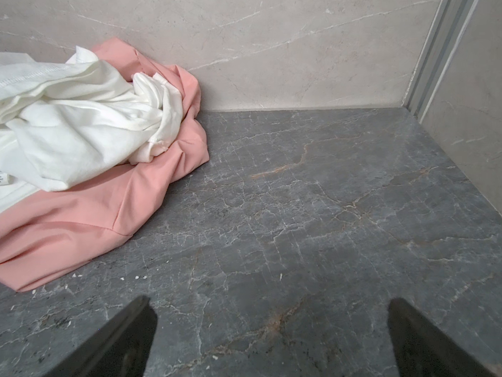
You're trying to reach the salmon-pink garment at (x=58, y=229). Move left or right?
left
You're trying to reach the white garment at (x=51, y=122). Move left or right?
left
Compute the up-down displacement of the white garment at (x=51, y=122) from the gripper's pointing axis in the end effector's frame.
up: 2.3 cm
